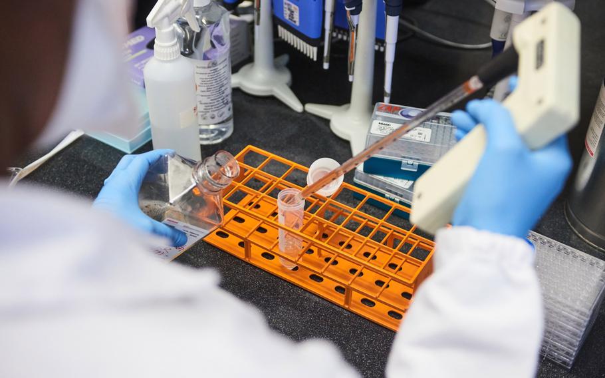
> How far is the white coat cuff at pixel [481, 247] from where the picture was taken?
0.760 m
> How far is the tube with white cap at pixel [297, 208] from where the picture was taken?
1.100 m
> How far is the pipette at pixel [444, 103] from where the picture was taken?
0.903 m
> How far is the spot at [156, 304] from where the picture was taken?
0.683 m
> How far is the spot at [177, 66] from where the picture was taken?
1.145 m
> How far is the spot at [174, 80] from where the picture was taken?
1.145 m
